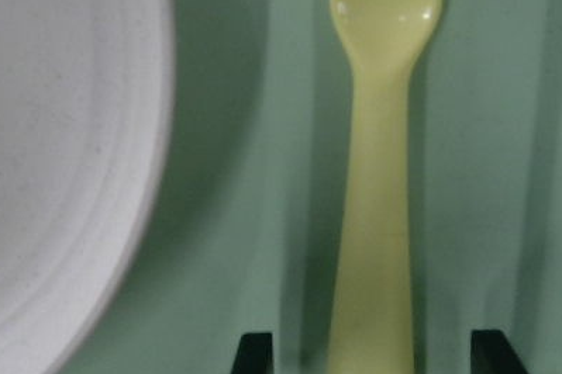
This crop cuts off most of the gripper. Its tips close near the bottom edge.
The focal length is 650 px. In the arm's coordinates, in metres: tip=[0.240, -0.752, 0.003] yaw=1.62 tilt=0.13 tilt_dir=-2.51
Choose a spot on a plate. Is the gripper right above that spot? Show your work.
Plate: pixel (20, 20)
Going straight down, the gripper lands at: (371, 369)
Offset right in the image ≈ -0.081 m
Offset up in the image ≈ 0.087 m
Image right, in the arm's axes = (cos(yaw), sin(yaw)) = (cos(1.62), sin(1.62)) = (-0.049, 0.999)
Image up, in the arm's axes = (-sin(yaw), cos(yaw)) = (-0.999, -0.049)
Move = offset right * image right + offset up * image up = -0.081 * (-0.049, 0.999) + 0.087 * (-0.999, -0.049) = (-0.083, -0.085) m
Goal = tip + move = (0.240, -0.752) + (-0.083, -0.085) = (0.157, -0.837) m
Distance to move = sqrt((-0.083)^2 + (-0.085)^2) = 0.119 m
Lined up (within 0.02 m)? 0.119 >= 0.02, so no
